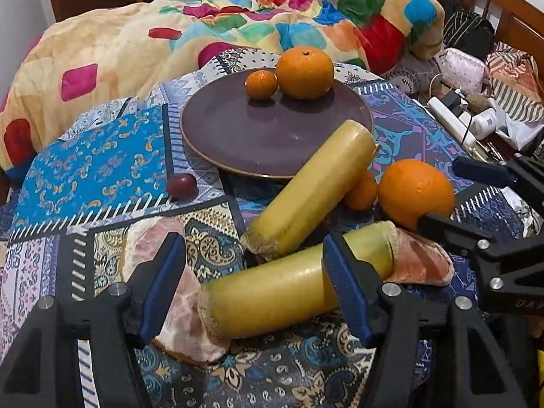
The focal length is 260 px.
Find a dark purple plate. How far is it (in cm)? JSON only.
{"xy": [238, 133], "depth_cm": 25.8}
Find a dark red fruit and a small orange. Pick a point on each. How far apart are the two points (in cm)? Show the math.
Dark red fruit: at (182, 186), depth ≈ 20.6 cm
Small orange: at (261, 85), depth ≈ 28.1 cm
Offset in the image plane ≈ 12.5 cm
Depth offset = 28.1 − 20.6 = 7.5 cm
Distance = √(offset in the image plane² + depth offset²) = √(12.5² + 7.5²) = 14.6 cm
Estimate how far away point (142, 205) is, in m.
0.207
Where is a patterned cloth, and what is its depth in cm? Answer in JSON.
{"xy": [92, 159], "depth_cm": 24.6}
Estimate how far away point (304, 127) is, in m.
0.264
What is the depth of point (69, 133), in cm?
37.8
